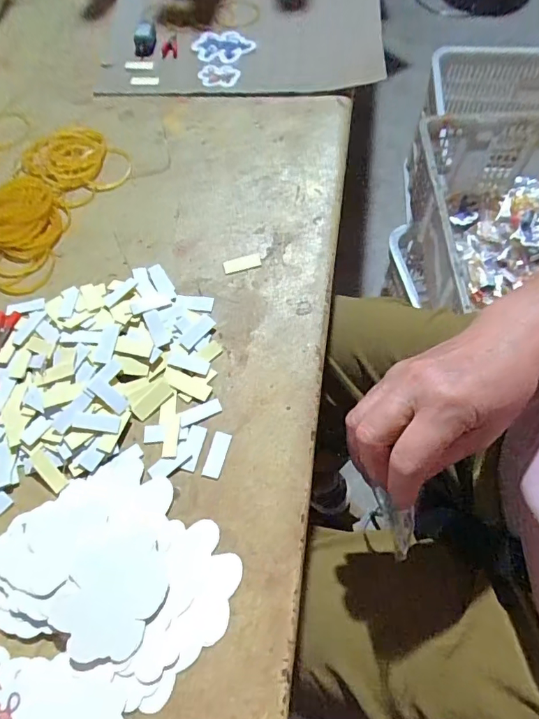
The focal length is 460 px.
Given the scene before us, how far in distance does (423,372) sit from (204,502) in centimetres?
15.4

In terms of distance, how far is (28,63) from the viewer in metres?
0.445

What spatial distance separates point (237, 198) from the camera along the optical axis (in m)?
0.387

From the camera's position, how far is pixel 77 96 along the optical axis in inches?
16.89

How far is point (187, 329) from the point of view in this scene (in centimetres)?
33.0

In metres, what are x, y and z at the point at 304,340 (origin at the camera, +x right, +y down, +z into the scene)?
(0.025, -0.014, 0.331)

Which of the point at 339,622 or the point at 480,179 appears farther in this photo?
the point at 480,179

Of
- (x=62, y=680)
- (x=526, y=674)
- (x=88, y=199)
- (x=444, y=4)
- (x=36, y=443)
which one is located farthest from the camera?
(x=444, y=4)

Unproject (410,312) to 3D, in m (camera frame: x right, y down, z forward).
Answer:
(0.143, -0.048, 0.472)

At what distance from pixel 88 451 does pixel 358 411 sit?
173 mm

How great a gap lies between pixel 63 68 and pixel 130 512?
0.410 metres

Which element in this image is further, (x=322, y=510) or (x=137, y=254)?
(x=322, y=510)

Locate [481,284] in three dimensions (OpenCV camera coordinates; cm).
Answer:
(34.8, -12.3, 76.2)

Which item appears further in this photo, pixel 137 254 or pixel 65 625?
pixel 137 254

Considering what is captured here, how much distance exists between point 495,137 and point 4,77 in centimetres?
74.1

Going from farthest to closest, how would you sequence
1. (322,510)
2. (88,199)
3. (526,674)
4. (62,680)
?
(322,510), (88,199), (526,674), (62,680)

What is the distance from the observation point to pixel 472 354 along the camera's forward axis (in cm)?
28.8

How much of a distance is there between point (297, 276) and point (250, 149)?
0.137 m

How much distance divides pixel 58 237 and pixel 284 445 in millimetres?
245

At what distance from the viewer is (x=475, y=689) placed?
1.068 ft

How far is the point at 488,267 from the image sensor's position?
806 mm

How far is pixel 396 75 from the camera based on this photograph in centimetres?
119.6

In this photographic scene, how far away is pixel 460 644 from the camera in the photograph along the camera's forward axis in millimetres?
337
